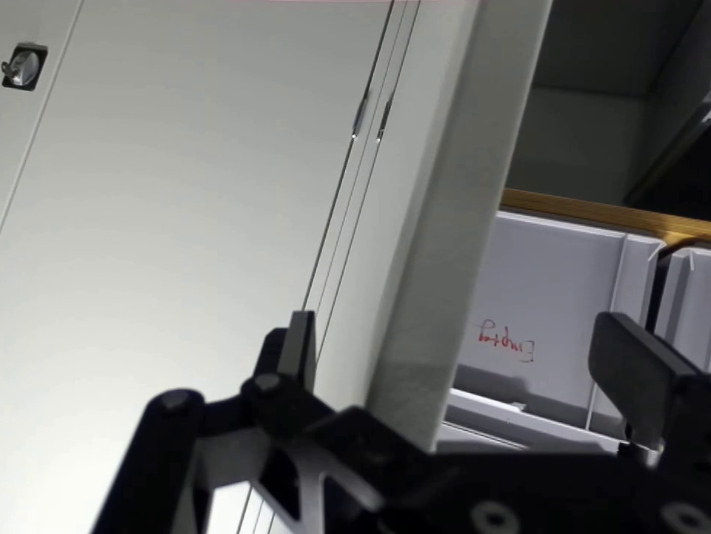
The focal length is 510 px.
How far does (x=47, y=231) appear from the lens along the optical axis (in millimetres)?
904

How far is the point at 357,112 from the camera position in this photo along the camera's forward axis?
0.79m

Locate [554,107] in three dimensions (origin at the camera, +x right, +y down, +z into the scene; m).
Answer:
(0.527, -0.424, 1.349)

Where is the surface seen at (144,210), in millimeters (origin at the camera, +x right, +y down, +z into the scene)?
(-358, -96, 859)

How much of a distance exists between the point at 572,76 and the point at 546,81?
0.230 ft

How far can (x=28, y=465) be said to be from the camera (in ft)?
2.72

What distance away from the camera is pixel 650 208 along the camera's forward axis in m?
1.11

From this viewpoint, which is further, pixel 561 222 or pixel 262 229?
pixel 262 229

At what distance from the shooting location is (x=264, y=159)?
0.82m

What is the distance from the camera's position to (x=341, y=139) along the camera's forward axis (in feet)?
2.59

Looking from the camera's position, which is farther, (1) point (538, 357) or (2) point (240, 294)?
(2) point (240, 294)

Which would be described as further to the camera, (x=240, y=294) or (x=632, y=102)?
(x=632, y=102)

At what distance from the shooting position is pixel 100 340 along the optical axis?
0.83 metres

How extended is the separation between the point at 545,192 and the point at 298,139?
771 millimetres

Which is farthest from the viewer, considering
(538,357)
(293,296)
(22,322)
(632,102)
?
(632,102)

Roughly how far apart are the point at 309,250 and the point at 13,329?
55.7 centimetres

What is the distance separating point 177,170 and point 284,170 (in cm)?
19.5

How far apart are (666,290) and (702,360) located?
0.332 ft

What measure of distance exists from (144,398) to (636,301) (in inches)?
28.82

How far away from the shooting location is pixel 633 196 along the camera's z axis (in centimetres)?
114.9

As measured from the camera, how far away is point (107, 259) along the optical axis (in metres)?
0.86

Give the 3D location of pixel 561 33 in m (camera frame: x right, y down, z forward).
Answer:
(0.463, -0.527, 1.146)

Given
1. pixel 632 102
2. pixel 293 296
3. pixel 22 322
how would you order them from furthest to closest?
pixel 632 102
pixel 22 322
pixel 293 296
